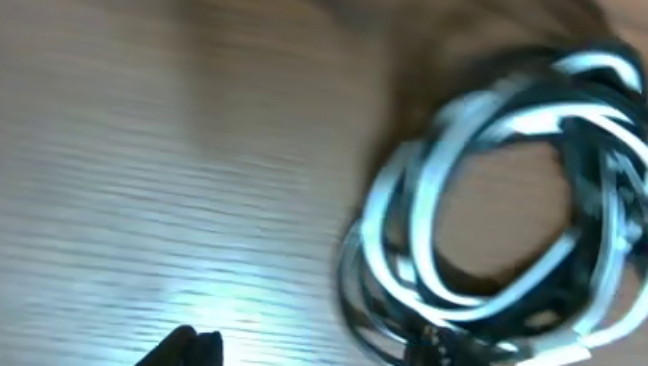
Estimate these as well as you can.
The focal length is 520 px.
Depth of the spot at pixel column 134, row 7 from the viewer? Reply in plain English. 0.157m from the camera.
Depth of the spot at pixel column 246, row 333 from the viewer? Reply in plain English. 0.188m from the camera.
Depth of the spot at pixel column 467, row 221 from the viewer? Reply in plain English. 0.195m from the camera.
